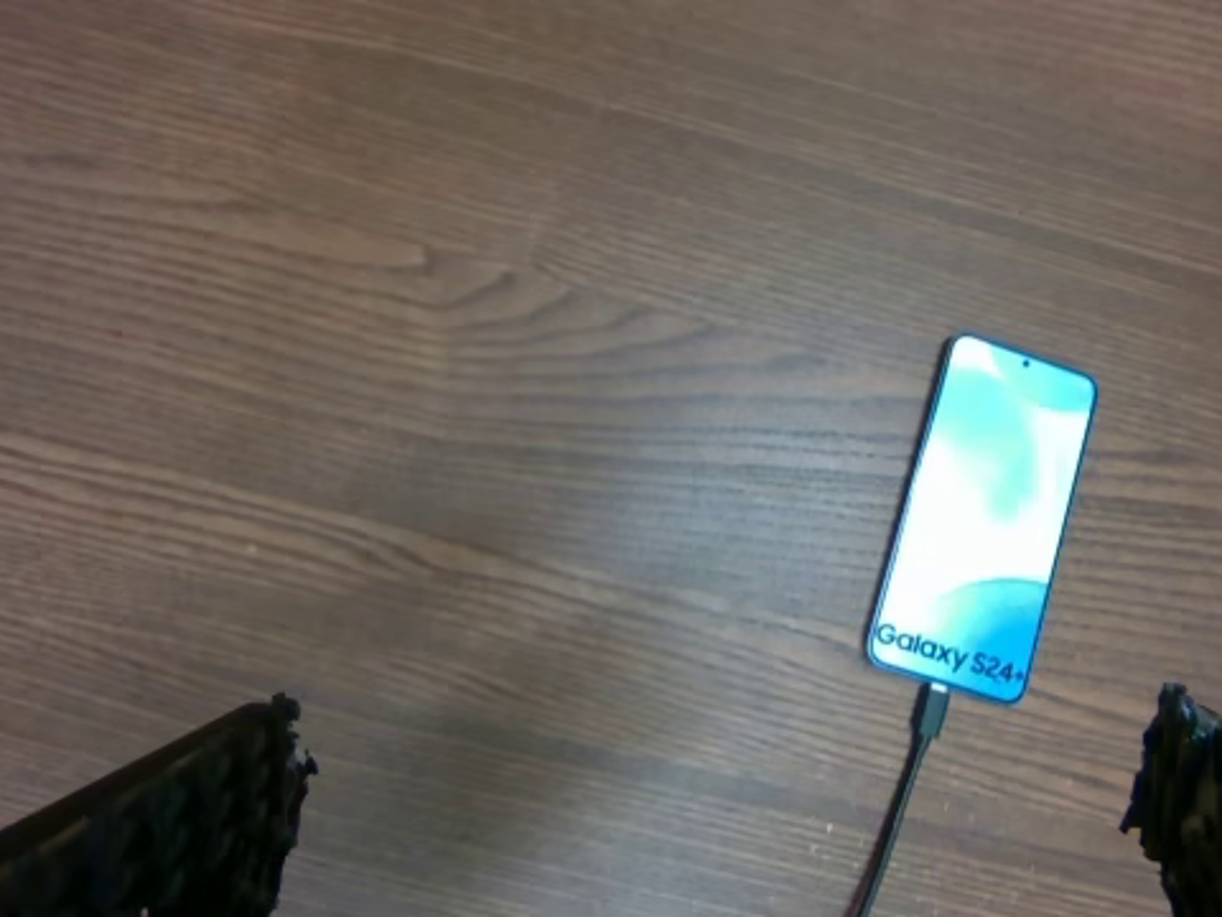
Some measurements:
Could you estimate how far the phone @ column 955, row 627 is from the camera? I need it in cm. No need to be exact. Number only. 37
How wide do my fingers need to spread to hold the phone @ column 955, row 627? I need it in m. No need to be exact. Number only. 0.07
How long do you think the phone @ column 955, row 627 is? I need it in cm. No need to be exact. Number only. 15
